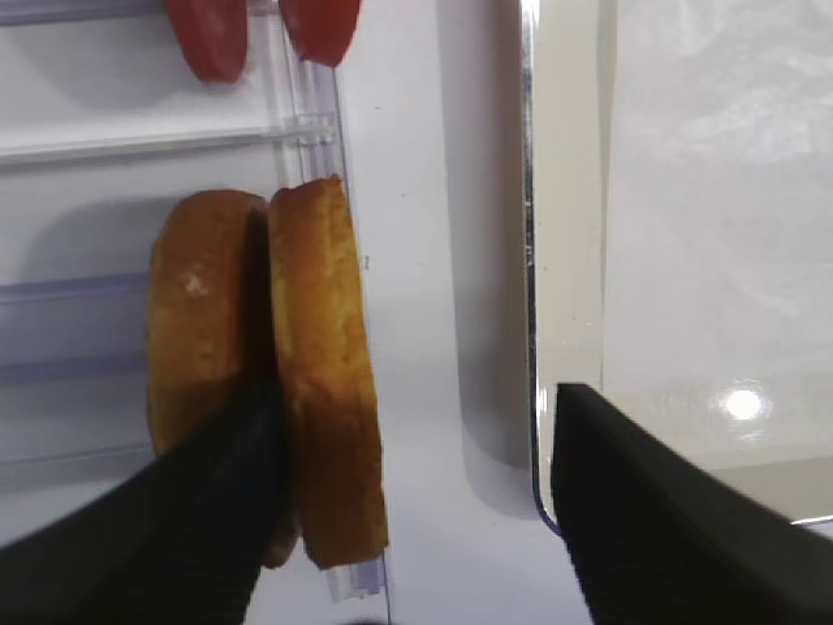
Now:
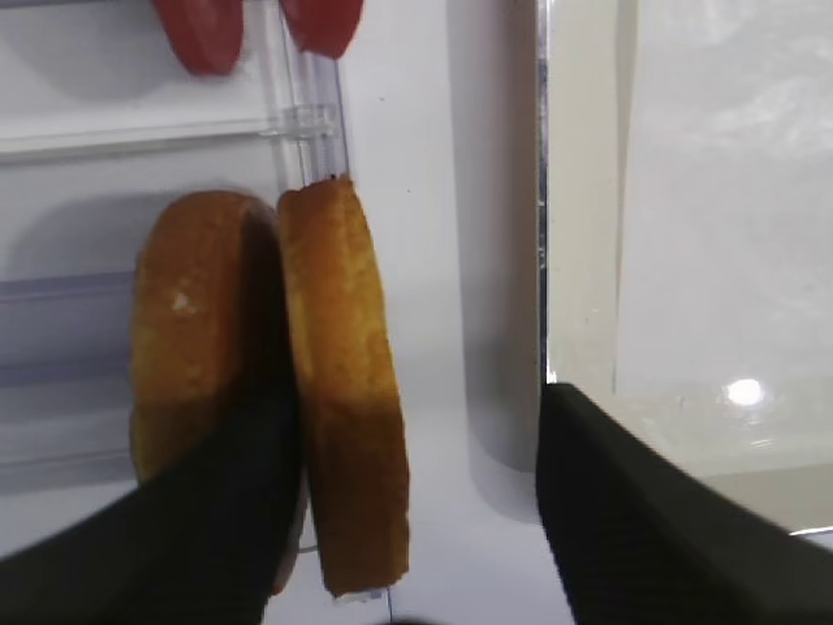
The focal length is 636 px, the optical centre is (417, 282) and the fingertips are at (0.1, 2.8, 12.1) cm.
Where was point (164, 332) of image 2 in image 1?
[179, 311]
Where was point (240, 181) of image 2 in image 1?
[242, 185]
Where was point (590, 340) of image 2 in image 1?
[578, 338]
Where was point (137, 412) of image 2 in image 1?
[151, 385]
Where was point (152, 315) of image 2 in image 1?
[168, 296]
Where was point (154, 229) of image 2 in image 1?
[168, 221]
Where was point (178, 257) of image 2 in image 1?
[192, 244]
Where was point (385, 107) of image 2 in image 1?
[382, 116]
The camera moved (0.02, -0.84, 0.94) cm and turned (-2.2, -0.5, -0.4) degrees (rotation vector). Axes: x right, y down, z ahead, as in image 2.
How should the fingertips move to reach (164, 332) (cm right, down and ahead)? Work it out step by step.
Match in image 1: (179, 311)
Lens distortion: small
With the camera's turn undone = (179, 311) rotated by (2.2, 0.5, 0.4) degrees = (185, 285)
Parallax in y = 285 - 332 = -47 px
Pixels from centre = 285 - 282 = 3 px
Depth = (focal length × move down - pixels from centre × move ahead) / parallax = (636 × (-0.84) - 3 × 0.94) / (-47) = (-534.24 - 2.82) / (-47) = -537.06 / (-47) = 11.4 cm
Right of the camera = (x - centre x) × depth / focal length = (164 - 417) × 11.4 / 636 = -4.5 cm
Down from the camera = (y - centre y) × depth / focal length = (332 - 282) × 11.4 / 636 = 0.9 cm
Offset = (right, down, depth) - fingertips = (-4.5, 0.9, 11.4) - (0.1, 2.8, 12.1) = (-4.6, -1.9, -0.7) cm
Between the fingers? no
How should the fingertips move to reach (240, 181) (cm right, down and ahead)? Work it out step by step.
Match in image 1: (242, 185)
Lens distortion: small
With the camera's turn undone = (242, 185) rotated by (2.2, 0.5, 0.4) degrees = (248, 159)
Parallax in y = 159 - 181 = -22 px
Pixels from centre = 159 - 282 = -123 px
Depth = (focal length × move down - pixels from centre × move ahead) / parallax = (636 × (-0.84) - (-123) × 0.94) / (-22) = (-534.24 - (-115.62)) / (-22) = -418.62 / (-22) = 19.0 cm
Right of the camera = (x - centre x) × depth / focal length = (240 - 417) × 19.0 / 636 = -5.3 cm
Down from the camera = (y - centre y) × depth / focal length = (181 - 282) × 19.0 / 636 = -3.0 cm
Offset = (right, down, depth) - fingertips = (-5.3, -3.0, 19.0) - (0.1, 2.8, 12.1) = (-5.4, -5.8, 6.9) cm
Between the fingers? no
